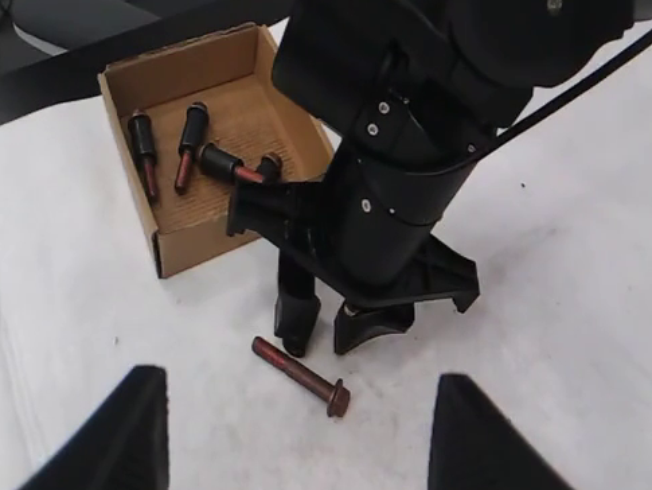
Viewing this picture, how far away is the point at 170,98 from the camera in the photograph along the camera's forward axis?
1.725ft

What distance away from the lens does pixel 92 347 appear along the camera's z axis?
1.303 ft

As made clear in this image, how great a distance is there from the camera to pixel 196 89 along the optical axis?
534 mm

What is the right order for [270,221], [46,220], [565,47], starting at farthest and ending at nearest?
1. [46,220]
2. [270,221]
3. [565,47]

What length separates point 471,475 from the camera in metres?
0.098

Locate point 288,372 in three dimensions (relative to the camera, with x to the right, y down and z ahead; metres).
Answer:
(-0.022, 0.074, 0.388)

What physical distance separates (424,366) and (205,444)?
0.136 metres

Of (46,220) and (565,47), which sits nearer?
(565,47)

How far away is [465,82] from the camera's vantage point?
24.8 cm

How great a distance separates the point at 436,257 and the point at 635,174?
242 mm

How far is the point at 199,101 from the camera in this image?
19.68 inches

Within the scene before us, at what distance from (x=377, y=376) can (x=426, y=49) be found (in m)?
0.216

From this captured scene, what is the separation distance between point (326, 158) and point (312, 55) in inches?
8.00

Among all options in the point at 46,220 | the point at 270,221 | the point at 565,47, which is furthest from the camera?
the point at 46,220

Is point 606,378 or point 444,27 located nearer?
point 444,27

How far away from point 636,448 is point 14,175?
440 millimetres

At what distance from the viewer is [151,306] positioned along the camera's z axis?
0.417m

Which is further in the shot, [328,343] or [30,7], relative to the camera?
[30,7]

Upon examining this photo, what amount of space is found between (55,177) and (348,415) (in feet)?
0.890

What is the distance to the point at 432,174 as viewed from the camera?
27.5 centimetres

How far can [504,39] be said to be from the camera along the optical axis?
23.3cm

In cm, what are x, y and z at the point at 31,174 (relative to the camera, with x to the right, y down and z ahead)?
(-21.5, -5.2, 47.6)

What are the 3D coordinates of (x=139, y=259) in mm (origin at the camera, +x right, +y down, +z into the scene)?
(-124, 9, 436)
